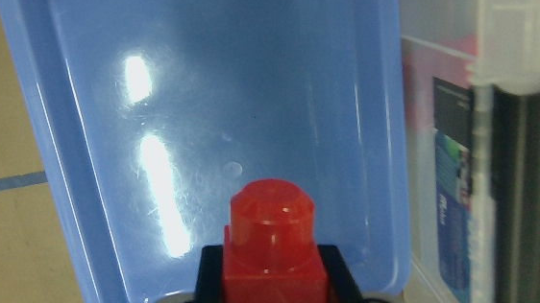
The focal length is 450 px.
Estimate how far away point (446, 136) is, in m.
0.28
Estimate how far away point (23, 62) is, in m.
0.30
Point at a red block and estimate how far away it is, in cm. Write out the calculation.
Location: (276, 283)
Edge pixels: (224, 260), (321, 260)
Apparent size = 321 - 224 = 97 px
Actual size ≈ 3.1 cm
Depth = focal length × actual size / apparent size = 450 × 3.1 / 97 = 14.4 cm
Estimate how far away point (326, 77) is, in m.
0.35
